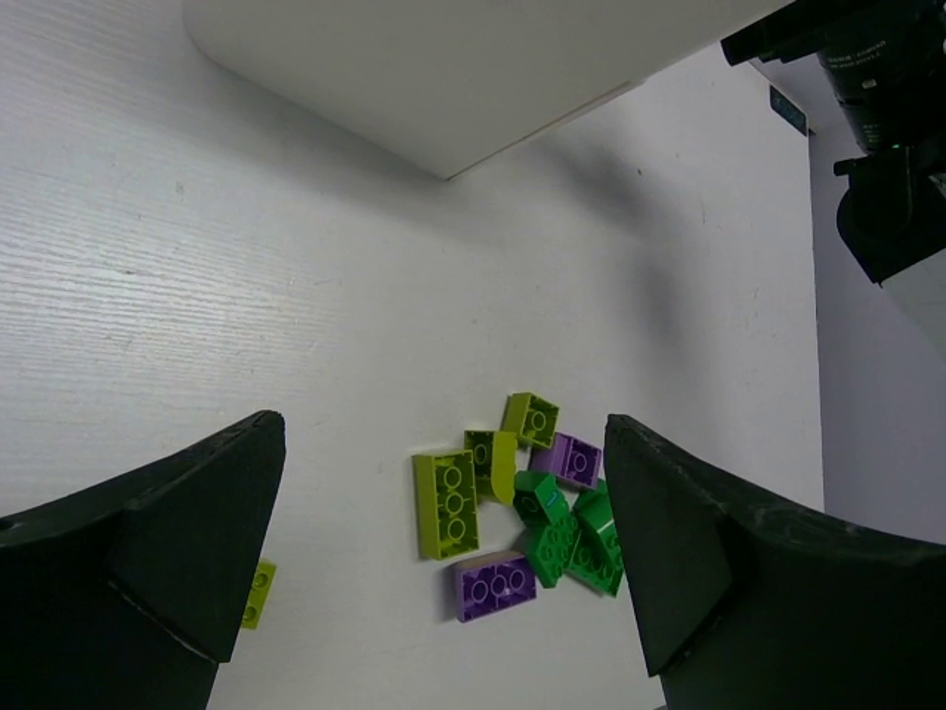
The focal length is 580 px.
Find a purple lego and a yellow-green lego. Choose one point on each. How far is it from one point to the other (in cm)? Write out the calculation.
Purple lego: pixel (494, 583), depth ~ 38.1 cm
Yellow-green lego: pixel (445, 477), depth ~ 35.8 cm
Offset in the image plane ~ 8.1 cm
Depth offset = 38.1 - 35.8 = 2.3 cm
Straight-line distance = sqrt(offset in the image plane**2 + depth offset**2) = sqrt(8.1**2 + 2.3**2) = 8.4 cm
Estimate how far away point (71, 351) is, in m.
0.26
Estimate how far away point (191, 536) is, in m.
0.10
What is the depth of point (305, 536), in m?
0.32
